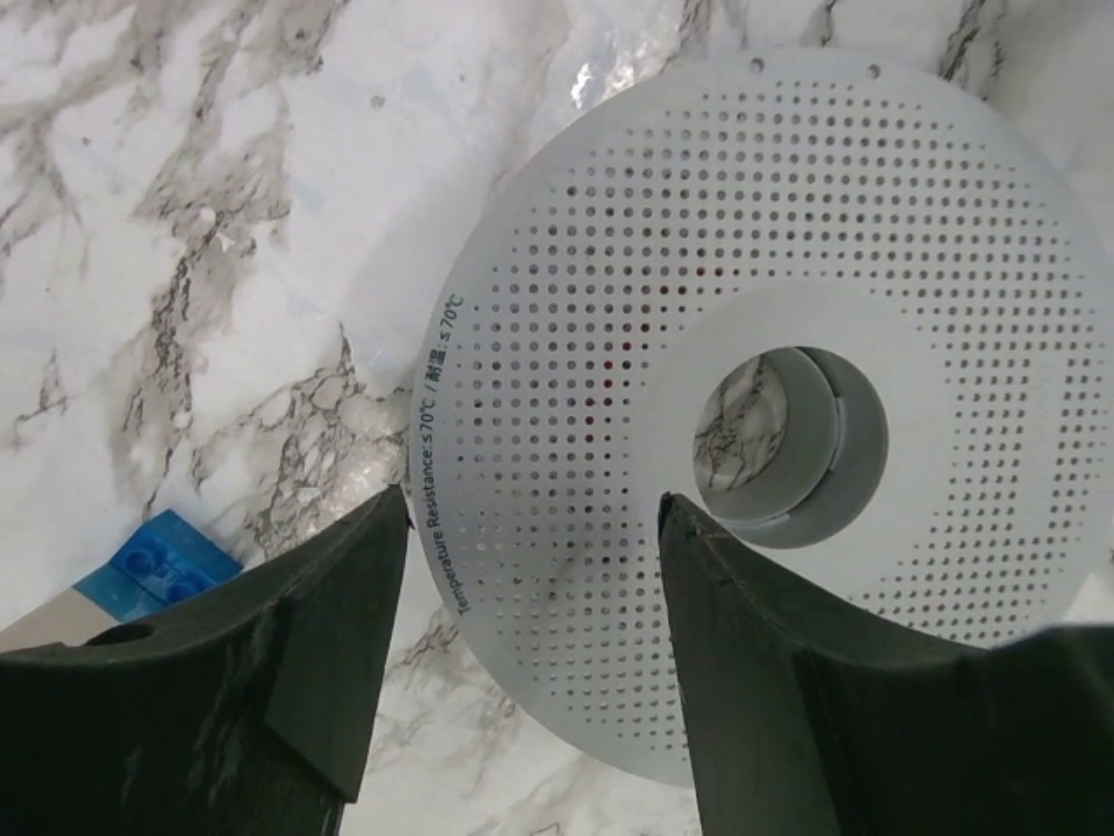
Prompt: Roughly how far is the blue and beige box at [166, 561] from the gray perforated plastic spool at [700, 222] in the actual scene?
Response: 0.188 m

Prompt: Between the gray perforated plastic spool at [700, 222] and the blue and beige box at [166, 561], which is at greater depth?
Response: the blue and beige box

